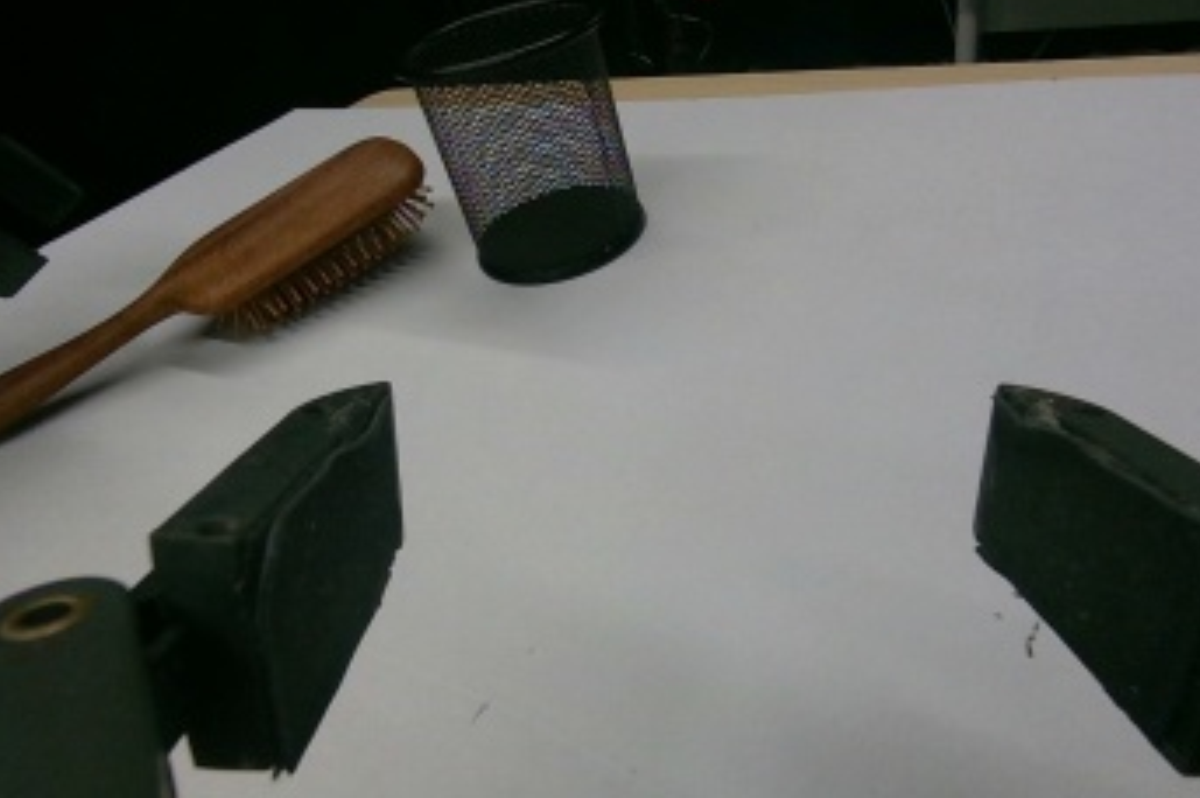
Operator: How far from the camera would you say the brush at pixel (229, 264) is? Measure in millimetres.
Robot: 339 millimetres
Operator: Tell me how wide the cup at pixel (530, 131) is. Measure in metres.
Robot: 0.07 metres
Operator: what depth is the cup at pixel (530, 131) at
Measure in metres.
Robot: 0.30 metres
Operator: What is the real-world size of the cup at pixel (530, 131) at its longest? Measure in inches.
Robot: 5 inches
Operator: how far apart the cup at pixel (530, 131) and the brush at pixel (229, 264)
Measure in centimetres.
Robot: 15 centimetres
